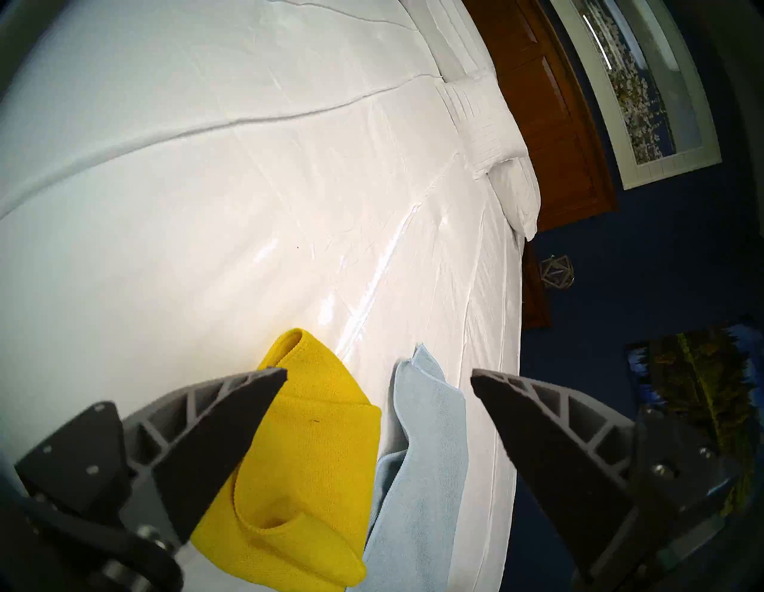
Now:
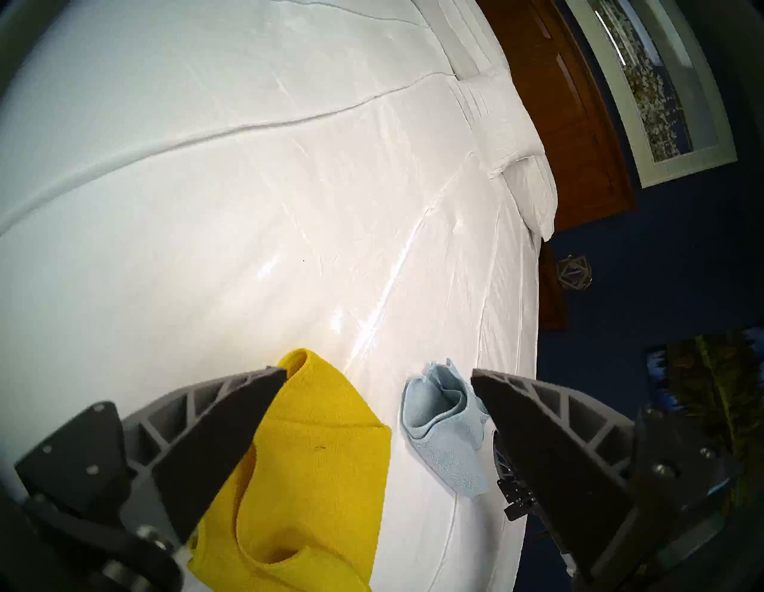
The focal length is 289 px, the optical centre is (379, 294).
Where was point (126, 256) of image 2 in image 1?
[132, 234]
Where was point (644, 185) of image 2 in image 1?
[626, 187]
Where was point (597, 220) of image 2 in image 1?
[579, 220]
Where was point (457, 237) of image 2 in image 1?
[442, 233]
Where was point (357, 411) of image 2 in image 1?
[348, 390]
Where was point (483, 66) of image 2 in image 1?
[469, 69]
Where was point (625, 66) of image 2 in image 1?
[610, 70]
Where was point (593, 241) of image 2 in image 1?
[575, 242]
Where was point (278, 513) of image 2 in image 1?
[274, 482]
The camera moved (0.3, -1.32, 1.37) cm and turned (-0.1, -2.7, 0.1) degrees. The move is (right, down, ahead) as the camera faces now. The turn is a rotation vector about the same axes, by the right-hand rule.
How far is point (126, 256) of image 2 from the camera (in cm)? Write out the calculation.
In image 1: (132, 234)
Lens distortion: too large to triangulate
Depth by eye ≈ 13.2 cm
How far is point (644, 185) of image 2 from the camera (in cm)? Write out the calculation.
In image 1: (626, 187)
Lens distortion: too large to triangulate
Depth by eye ≈ 145.2 cm
